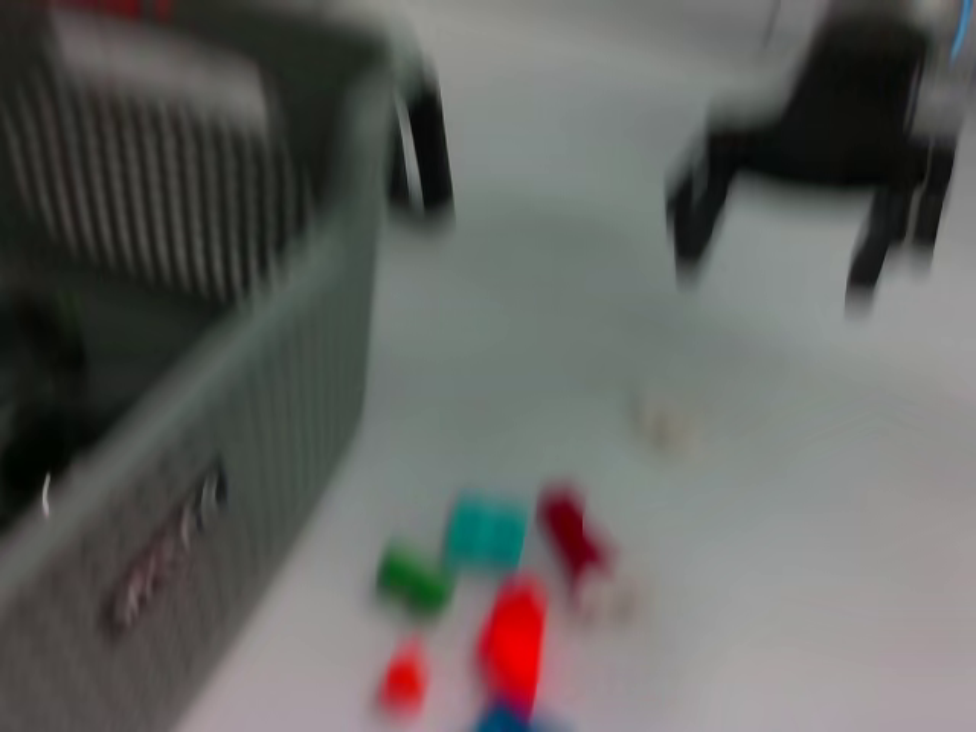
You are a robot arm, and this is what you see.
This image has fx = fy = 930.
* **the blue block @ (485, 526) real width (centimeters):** 3
